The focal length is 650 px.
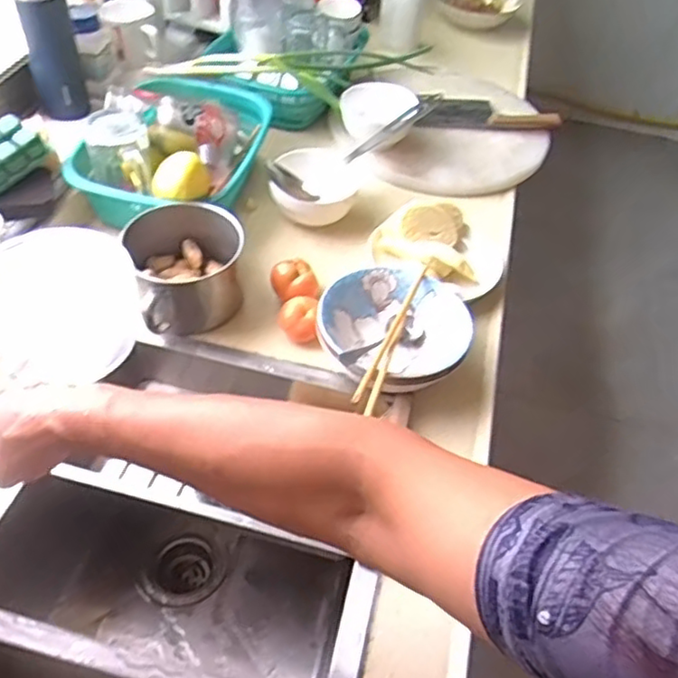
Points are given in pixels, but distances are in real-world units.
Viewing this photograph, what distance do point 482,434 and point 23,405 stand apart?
19.06 inches

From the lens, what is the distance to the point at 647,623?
196 mm

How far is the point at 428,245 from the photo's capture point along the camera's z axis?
2.891ft

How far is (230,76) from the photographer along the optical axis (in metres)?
1.087

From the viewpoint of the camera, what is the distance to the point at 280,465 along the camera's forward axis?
339mm

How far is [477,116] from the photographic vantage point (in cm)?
121.3

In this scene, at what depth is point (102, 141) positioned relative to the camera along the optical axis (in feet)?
2.771

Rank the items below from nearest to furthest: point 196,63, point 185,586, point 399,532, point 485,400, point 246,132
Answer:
point 399,532, point 485,400, point 185,586, point 246,132, point 196,63

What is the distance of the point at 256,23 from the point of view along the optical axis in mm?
1121

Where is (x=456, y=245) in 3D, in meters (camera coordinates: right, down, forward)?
(0.167, -0.132, 0.921)

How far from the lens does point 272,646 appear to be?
29.93 inches

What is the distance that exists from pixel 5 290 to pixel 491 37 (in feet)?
4.163

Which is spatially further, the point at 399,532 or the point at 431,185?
the point at 431,185

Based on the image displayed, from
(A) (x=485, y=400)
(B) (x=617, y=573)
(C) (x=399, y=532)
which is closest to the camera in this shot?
(B) (x=617, y=573)

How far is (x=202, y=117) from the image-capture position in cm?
91.1

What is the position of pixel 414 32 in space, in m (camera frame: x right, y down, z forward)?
(0.163, -0.660, 1.407)

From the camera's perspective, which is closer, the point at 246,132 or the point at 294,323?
the point at 294,323

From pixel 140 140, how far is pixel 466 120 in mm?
612

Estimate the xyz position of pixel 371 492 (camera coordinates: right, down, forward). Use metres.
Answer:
(0.016, 0.073, 0.313)

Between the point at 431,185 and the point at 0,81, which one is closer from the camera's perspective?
the point at 0,81

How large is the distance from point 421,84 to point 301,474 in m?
1.217

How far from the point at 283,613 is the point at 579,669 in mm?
629

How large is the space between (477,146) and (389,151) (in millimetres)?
157
